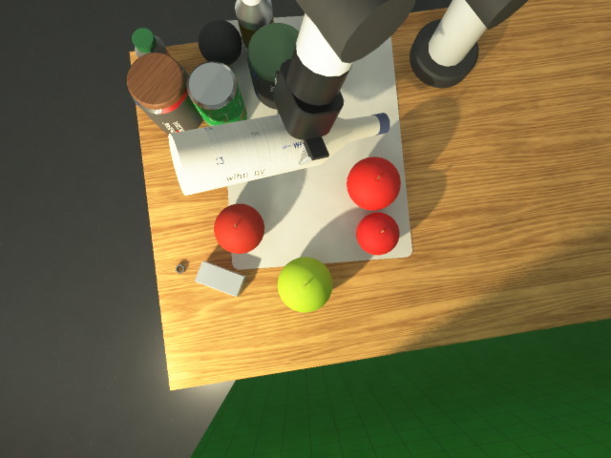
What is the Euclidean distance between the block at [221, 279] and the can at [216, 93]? About 26.1 cm
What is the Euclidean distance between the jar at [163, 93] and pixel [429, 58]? About 39.9 cm
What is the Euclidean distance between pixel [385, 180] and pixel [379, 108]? About 15.3 cm
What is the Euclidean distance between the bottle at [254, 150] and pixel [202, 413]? About 110.8 cm
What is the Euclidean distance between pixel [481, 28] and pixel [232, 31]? About 34.8 cm
